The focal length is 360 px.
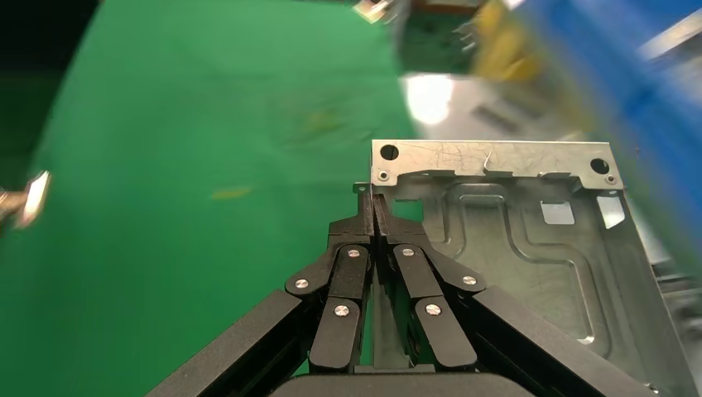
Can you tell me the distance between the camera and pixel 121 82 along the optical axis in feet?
1.73

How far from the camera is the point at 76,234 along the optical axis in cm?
39.4

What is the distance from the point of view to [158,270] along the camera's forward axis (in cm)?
38.7

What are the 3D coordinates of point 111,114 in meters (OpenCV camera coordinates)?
(-0.334, -0.122, 0.494)

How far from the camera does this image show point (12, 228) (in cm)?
38.6

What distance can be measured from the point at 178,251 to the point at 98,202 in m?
0.12

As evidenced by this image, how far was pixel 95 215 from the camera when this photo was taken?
1.363ft

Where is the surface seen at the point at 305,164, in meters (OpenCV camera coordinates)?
(-0.065, -0.052, 0.494)

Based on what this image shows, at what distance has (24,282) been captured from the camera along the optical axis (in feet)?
1.18

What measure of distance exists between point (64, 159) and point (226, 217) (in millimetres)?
219

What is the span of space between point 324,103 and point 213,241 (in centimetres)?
26.9

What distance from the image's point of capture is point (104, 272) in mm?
377

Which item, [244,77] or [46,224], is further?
[244,77]

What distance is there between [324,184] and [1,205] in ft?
1.17

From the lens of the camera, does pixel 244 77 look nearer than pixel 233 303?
No

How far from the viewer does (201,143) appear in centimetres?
49.0

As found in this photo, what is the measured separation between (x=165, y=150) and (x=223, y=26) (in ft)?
0.93

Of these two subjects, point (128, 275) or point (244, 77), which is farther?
point (244, 77)

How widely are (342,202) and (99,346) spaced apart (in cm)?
29.5

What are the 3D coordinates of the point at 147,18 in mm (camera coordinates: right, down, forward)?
(-351, -314, 610)

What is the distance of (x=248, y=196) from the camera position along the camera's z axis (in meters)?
0.45
